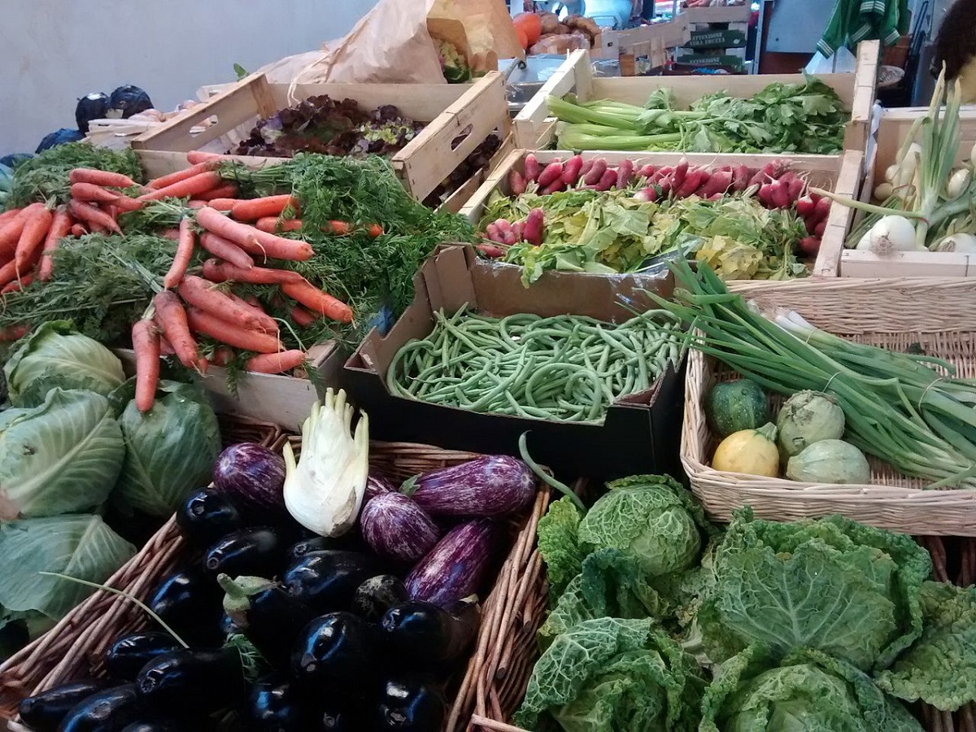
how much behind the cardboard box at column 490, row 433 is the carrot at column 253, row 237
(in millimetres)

178 mm

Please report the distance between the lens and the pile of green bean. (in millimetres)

1094 mm

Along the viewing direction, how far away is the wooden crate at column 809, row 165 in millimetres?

1366 mm

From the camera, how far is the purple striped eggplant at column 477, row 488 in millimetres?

958 mm

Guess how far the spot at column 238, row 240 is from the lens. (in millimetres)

1190 mm

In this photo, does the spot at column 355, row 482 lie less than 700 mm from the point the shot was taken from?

No

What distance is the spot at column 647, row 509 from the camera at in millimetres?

906 mm

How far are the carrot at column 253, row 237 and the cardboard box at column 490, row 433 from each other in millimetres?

422 mm

